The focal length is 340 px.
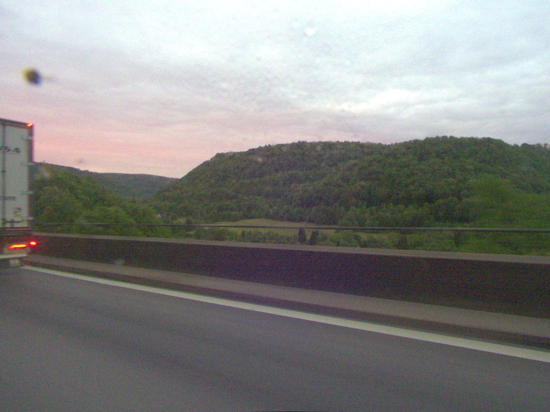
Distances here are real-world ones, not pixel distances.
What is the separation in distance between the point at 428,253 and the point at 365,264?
999 mm

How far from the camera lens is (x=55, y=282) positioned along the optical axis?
807cm

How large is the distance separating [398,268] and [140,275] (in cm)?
584

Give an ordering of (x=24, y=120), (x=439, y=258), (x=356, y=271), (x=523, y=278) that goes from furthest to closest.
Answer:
(x=24, y=120) > (x=356, y=271) > (x=439, y=258) > (x=523, y=278)

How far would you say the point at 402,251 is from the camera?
5.56 metres

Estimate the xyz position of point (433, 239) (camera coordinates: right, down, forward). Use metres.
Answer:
(2.44, 0.49, 5.08)

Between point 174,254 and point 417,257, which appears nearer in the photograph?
point 417,257

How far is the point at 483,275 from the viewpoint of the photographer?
14.9 feet

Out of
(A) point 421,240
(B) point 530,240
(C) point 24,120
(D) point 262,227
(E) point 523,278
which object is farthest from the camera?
(B) point 530,240

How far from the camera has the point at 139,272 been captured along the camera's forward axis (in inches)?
327

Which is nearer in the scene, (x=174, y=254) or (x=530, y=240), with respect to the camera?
(x=174, y=254)

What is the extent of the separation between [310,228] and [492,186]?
98.3 ft

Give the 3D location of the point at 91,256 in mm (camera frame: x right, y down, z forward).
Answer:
(-5507, 1462, 10360)

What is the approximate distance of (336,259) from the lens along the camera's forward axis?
5.78m

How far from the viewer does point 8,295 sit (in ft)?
21.8

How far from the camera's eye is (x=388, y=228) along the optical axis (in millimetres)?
5525

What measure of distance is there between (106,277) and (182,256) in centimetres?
214

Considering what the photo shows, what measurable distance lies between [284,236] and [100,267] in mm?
5643

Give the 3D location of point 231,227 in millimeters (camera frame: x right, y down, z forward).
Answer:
(-949, 445, 7369)

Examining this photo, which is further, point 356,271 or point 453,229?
point 356,271

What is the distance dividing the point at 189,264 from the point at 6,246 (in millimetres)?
4731

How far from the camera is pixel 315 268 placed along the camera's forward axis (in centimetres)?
599

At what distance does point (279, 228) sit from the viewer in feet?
21.7
